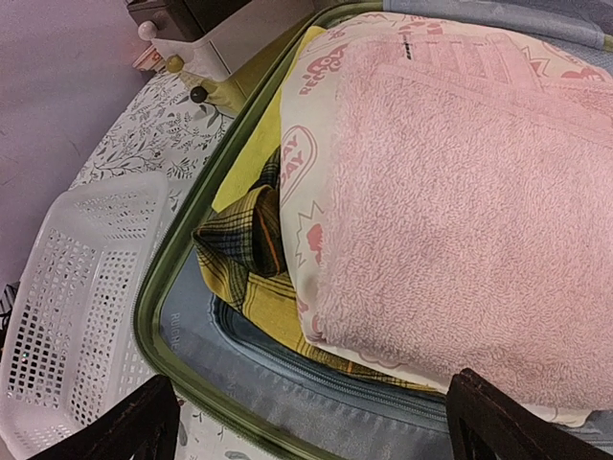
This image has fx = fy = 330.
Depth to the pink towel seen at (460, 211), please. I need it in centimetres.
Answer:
Approximately 11.8 cm
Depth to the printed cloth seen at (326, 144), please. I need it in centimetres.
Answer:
Approximately 16.1 cm
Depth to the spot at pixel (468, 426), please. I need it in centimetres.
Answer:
Approximately 7.8 cm
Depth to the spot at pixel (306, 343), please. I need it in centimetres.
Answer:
Approximately 17.8 cm
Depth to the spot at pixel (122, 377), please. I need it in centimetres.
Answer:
Approximately 21.4 cm
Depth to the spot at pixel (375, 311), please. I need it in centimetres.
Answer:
Approximately 11.6 cm
